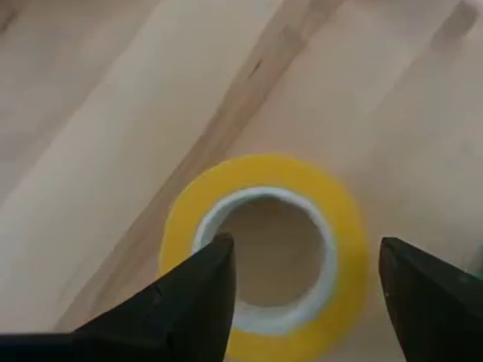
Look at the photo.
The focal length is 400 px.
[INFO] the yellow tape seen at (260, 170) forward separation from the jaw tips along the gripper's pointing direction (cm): 4
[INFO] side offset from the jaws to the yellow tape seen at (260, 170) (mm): 15 left
